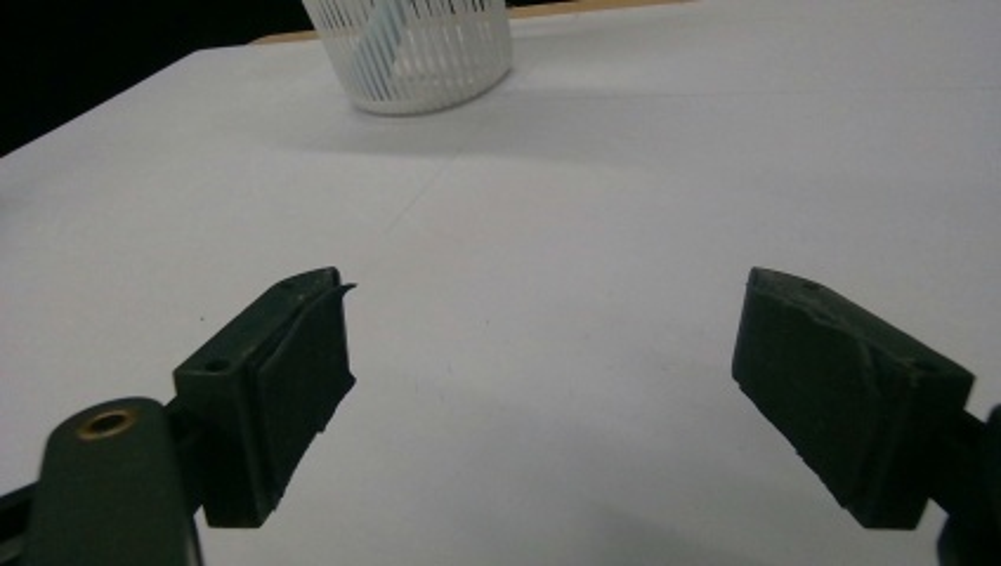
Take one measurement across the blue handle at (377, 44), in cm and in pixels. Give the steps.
Actual size ≈ 2.3 cm
Edges: (360, 41), (397, 49)
Apparent size = √((397 − 360)² + (49 − 41)²) = 38 px
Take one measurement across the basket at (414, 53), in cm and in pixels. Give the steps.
Actual size ≈ 11.8 cm
Edges: (329, 57), (511, 57)
Apparent size = 511 − 329 = 182 px
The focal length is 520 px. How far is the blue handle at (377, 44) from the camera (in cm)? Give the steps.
Depth = focal length × actual size / apparent size = 520 × 2.3 / 38 = 31.5 cm
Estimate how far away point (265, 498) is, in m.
0.072
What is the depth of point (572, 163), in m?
0.251
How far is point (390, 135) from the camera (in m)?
0.323
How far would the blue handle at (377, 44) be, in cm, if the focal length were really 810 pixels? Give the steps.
Depth = focal length × actual size / apparent size = 810 × 2.3 / 38 = 49.0 cm
